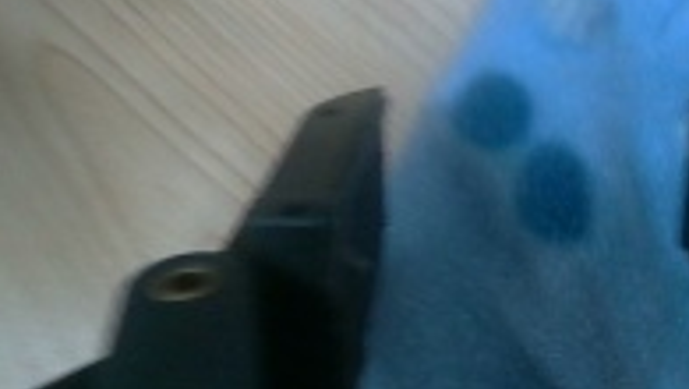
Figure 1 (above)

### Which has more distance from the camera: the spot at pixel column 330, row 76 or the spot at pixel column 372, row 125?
The spot at pixel column 330, row 76

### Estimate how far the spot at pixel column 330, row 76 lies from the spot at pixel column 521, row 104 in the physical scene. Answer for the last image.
Around 45 mm

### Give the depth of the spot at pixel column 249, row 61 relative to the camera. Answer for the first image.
Around 157 mm

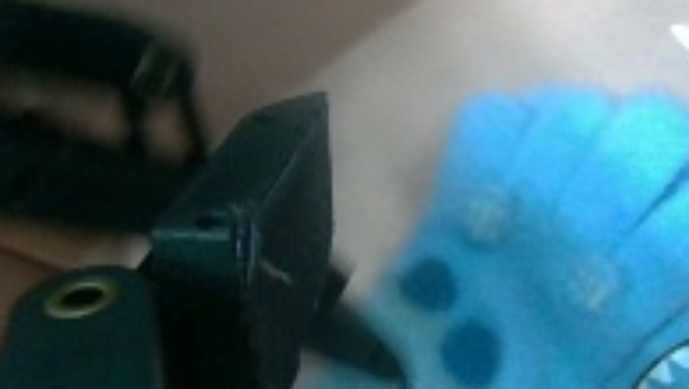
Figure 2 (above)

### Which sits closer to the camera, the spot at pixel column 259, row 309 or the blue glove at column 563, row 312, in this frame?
The spot at pixel column 259, row 309

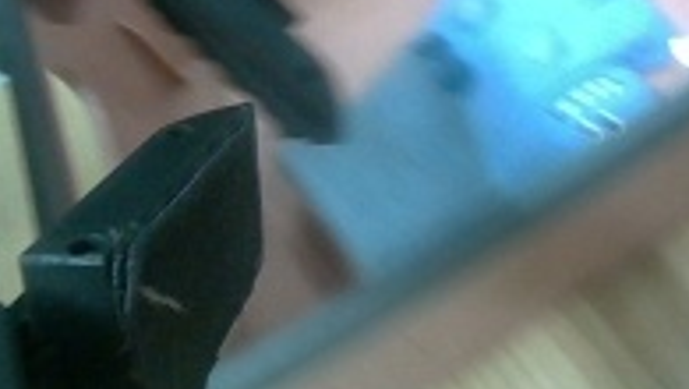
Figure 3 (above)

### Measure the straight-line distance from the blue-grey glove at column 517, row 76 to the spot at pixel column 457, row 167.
Around 37 mm

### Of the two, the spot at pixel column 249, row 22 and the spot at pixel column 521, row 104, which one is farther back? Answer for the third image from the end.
The spot at pixel column 249, row 22

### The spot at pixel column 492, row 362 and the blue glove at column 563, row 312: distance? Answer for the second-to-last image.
Around 18 mm

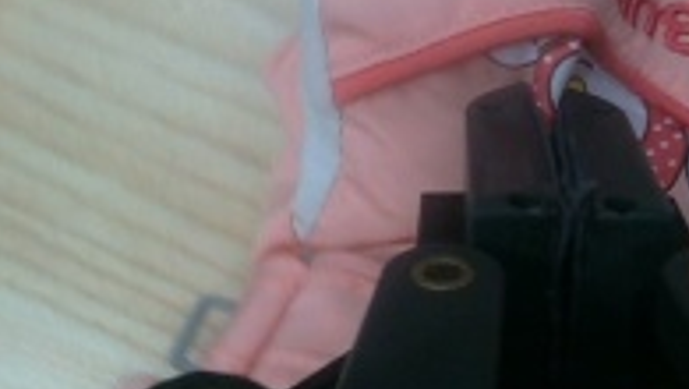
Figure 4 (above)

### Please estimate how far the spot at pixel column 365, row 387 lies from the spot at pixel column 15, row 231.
Around 116 mm

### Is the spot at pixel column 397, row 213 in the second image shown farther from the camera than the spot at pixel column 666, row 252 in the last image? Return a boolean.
True

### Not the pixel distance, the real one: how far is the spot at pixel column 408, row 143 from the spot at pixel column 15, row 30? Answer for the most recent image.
Around 104 mm

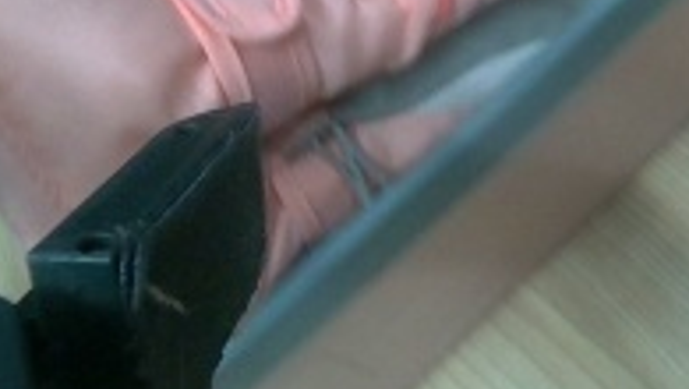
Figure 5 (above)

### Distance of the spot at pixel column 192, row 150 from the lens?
Around 80 mm

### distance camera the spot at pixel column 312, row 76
Around 167 mm

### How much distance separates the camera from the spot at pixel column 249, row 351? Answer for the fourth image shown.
Around 114 mm

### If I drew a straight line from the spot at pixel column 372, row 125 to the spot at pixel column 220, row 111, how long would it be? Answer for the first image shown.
Around 65 mm

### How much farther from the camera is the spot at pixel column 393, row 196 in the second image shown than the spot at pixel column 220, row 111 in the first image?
60 mm

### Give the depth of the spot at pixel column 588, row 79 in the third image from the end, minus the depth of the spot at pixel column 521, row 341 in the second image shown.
67 mm

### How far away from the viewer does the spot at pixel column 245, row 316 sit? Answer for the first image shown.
Around 65 mm

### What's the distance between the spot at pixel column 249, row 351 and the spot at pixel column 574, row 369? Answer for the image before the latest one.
Around 51 mm

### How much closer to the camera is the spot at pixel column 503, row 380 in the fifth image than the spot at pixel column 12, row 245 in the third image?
107 mm

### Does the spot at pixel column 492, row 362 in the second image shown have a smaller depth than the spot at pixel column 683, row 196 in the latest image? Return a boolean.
True

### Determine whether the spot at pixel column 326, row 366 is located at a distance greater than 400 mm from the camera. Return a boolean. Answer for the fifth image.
False

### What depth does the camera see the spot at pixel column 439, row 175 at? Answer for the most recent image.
Around 145 mm

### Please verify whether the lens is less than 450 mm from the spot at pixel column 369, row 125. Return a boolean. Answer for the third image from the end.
True

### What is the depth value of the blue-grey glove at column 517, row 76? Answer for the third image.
Around 240 mm

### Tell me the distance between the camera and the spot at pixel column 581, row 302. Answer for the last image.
Around 209 mm

